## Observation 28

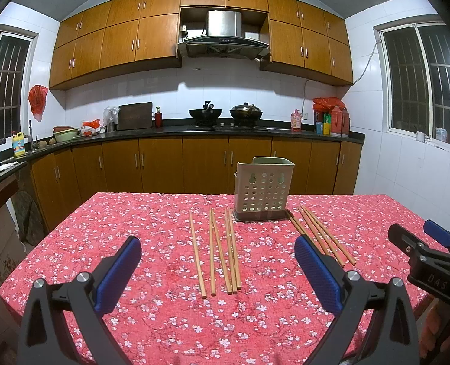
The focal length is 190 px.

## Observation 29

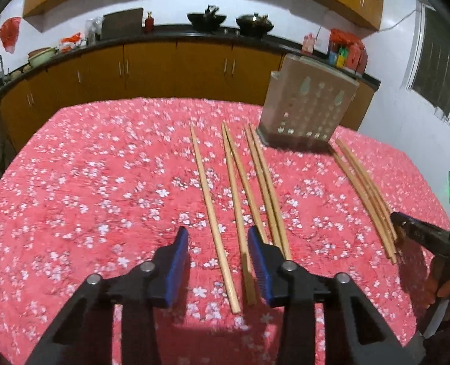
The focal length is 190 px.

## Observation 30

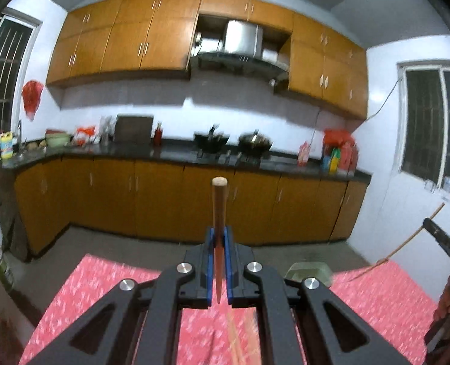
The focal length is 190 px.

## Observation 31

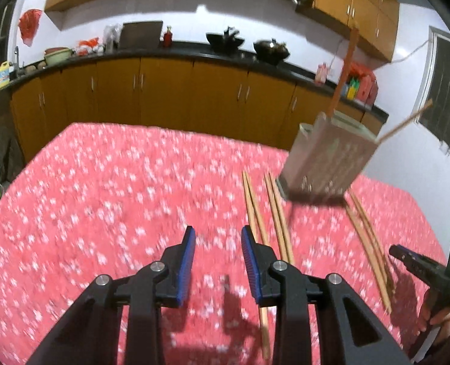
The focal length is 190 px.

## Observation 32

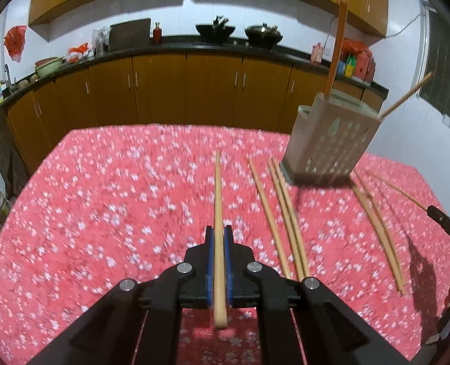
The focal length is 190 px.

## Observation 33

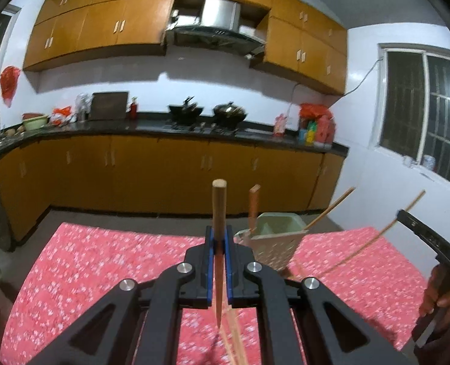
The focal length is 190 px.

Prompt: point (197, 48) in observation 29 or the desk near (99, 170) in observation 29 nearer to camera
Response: The desk near (99, 170) in observation 29

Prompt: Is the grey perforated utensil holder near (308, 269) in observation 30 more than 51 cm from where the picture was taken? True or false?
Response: False

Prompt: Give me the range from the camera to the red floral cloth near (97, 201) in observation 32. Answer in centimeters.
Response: 20.6 cm

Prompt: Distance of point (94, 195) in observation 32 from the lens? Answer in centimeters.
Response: 21.2 cm

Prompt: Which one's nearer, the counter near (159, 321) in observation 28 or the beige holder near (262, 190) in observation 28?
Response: The counter

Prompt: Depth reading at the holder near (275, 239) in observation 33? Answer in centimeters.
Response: 31.3 cm

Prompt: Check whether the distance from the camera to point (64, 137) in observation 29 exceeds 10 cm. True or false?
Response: True

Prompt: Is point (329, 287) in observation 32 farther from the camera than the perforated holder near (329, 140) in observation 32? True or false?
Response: False

